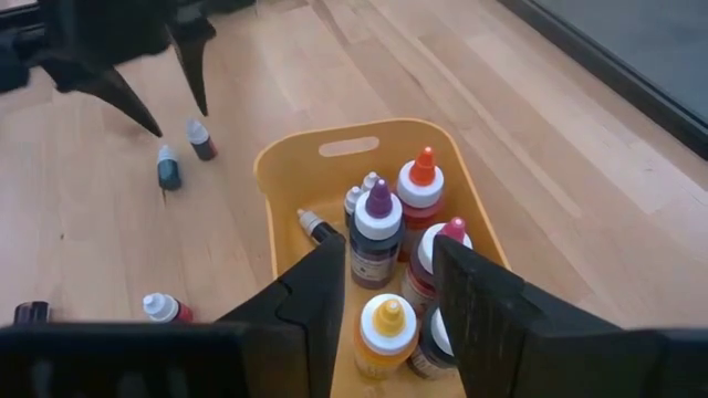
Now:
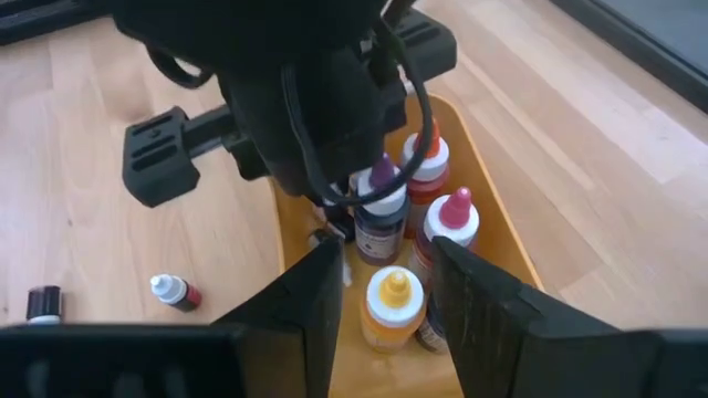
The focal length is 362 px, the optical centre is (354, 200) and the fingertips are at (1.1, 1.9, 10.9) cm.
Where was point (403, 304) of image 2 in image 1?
[396, 332]
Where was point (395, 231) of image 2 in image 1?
[389, 255]
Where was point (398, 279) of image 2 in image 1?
[392, 307]
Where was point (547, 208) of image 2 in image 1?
[537, 235]
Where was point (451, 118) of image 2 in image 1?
[446, 147]
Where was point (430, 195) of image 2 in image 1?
[425, 221]
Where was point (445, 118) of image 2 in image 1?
[440, 147]
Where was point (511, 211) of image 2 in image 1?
[501, 238]
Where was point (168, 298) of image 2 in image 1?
[160, 317]
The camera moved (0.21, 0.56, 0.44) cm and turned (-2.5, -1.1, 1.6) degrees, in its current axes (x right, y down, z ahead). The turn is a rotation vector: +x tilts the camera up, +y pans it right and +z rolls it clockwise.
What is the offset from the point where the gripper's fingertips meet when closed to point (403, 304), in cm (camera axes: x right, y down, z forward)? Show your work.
Same point in image 1: (396, 332)
Lens distortion: small
Without the rotation = (396, 332) rotated by (2.5, 1.1, -1.6) degrees = (406, 313)
Shift in y = 313 − 304 = 9 px, too small to triangulate
Depth by eye ≈ 16.9 cm
Right of the camera = (x − centre x) × depth / focal length = (403 − 354) × 16.9 / 362 = 2.3 cm
Down from the camera = (y − centre y) × depth / focal length = (304 − 200) × 16.9 / 362 = 4.9 cm
From the fingertips = (right, down, depth) − fingertips = (2.3, 4.9, 16.9) − (1.1, 1.9, 10.9) = (1.2, 3.0, 6.0) cm
Would the fingertips close on that exact spot? no
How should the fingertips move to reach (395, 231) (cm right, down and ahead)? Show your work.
Same point in image 1: (389, 255)
Lens distortion: small
Without the rotation = (389, 255) rotated by (2.5, 1.1, -1.6) degrees = (397, 238)
Shift in y = 238 − 231 = 7 px, too small to triangulate
Depth by eye ≈ 22.4 cm
Right of the camera = (x − centre x) × depth / focal length = (395 − 354) × 22.4 / 362 = 2.5 cm
Down from the camera = (y − centre y) × depth / focal length = (231 − 200) × 22.4 / 362 = 1.9 cm
From the fingertips = (right, down, depth) − fingertips = (2.5, 1.9, 22.4) − (1.1, 1.9, 10.9) = (1.4, 0.0, 11.5) cm
Would the fingertips close on that exact spot? no
